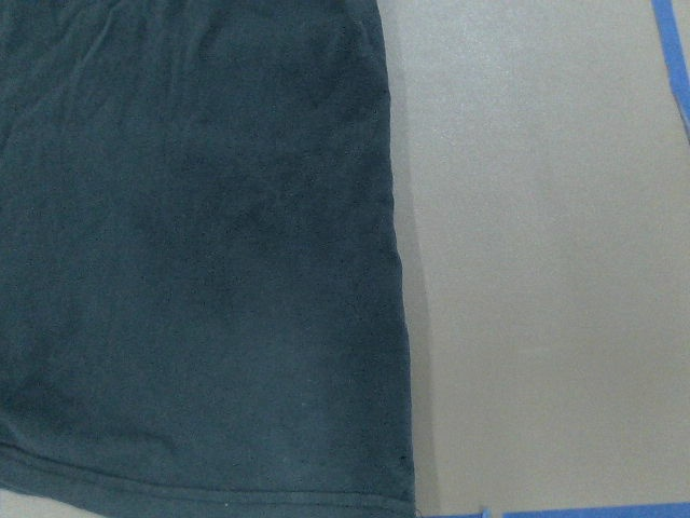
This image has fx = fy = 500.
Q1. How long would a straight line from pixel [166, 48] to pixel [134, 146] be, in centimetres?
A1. 6.2

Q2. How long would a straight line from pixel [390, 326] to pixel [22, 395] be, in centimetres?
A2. 20.7

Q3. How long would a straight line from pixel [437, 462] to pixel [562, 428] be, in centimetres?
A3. 6.2

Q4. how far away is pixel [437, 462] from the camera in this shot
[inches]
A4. 9.6

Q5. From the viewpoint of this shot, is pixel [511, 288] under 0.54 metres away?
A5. Yes.

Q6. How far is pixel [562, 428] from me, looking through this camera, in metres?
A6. 0.240

